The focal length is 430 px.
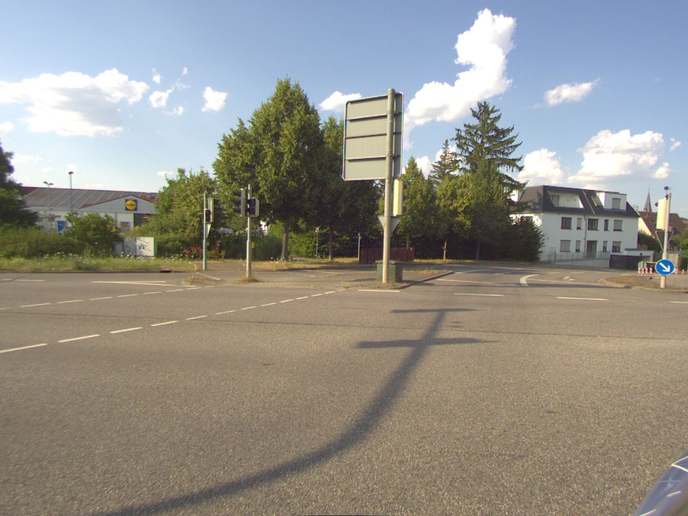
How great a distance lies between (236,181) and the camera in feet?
70.1

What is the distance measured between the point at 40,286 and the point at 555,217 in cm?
5603

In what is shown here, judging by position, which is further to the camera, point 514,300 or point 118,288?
point 118,288

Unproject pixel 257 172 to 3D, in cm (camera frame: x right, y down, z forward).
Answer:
(-435, -413, 2141)

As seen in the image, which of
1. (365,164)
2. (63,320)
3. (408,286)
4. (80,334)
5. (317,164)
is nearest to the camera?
(80,334)

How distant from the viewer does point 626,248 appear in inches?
2400

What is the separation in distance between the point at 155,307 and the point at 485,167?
4015 cm

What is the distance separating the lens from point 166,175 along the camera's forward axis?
3928 cm

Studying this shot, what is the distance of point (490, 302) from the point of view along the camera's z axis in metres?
10.7

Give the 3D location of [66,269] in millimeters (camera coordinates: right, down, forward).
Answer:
(-11128, 456, 17078)

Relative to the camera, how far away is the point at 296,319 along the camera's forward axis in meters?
8.03

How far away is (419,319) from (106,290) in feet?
28.3

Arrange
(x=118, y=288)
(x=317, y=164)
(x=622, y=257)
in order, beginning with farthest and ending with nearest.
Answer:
1. (x=622, y=257)
2. (x=317, y=164)
3. (x=118, y=288)

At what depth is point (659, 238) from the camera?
67.1 m

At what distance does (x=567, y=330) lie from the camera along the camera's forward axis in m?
7.54

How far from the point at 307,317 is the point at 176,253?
20425mm

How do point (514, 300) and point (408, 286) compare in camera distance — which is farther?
point (408, 286)

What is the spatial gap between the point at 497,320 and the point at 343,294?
447 centimetres

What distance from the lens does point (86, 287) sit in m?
12.1

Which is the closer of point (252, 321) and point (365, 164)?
point (252, 321)

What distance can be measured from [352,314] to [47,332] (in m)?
5.13

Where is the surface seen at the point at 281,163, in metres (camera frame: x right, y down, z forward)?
(-3.18, -4.64, 21.64)

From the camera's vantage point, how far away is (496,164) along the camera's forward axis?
4294 centimetres
